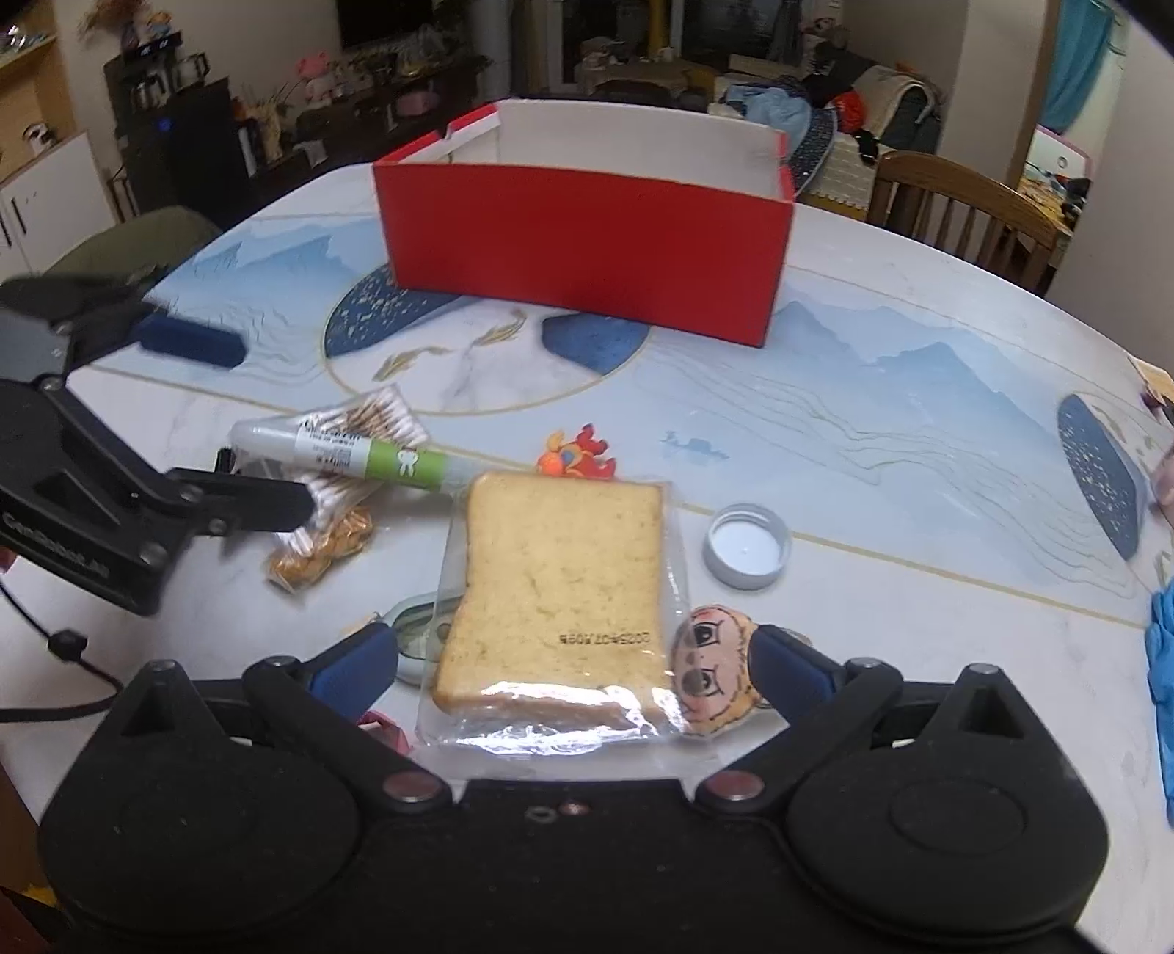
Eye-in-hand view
The red cardboard box has a depth from the camera of 28.9 cm.
The bagged bread slice is approximately 7.0 cm in width.
